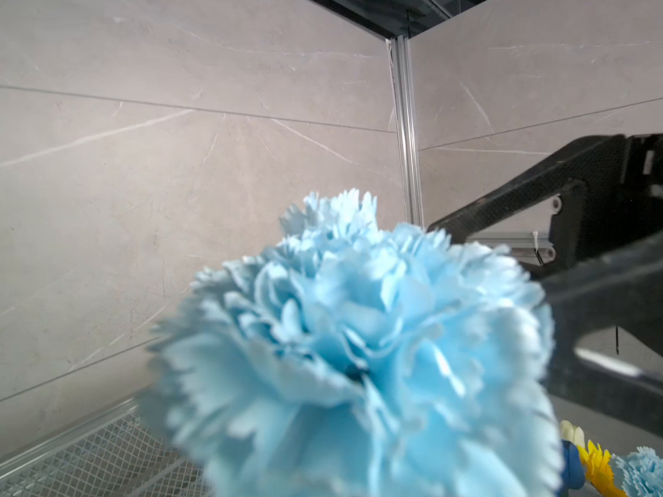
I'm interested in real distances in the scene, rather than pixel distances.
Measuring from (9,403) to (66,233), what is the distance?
0.15 meters

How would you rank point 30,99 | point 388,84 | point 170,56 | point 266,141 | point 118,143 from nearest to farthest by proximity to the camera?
1. point 30,99
2. point 118,143
3. point 170,56
4. point 266,141
5. point 388,84

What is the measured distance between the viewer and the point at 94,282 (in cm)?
33.6

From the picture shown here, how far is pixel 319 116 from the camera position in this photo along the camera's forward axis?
543 millimetres

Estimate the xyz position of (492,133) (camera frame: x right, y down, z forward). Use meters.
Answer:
(0.351, -0.233, 0.604)

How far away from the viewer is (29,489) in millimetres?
296

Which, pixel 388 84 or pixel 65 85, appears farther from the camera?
pixel 388 84

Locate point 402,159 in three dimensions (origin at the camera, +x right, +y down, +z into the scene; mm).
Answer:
(184, -213, 729)

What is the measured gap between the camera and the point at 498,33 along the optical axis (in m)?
0.56

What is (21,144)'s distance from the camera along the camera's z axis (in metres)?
0.29

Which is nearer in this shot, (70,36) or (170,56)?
(70,36)

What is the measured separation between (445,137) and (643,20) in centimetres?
35.9

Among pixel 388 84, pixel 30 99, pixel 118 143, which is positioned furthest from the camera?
pixel 388 84

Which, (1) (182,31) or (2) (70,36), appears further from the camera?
(1) (182,31)

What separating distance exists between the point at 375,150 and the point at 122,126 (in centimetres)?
46.2

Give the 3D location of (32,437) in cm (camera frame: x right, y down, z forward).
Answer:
(-28.2, 16.8, 31.2)

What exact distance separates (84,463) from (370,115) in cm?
66.3

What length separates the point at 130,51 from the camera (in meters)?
0.35

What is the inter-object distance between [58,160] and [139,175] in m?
0.07

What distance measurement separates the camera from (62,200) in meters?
0.32

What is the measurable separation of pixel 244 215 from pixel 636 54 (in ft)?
2.25

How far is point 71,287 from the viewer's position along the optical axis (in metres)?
0.32

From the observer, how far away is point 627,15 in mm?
438
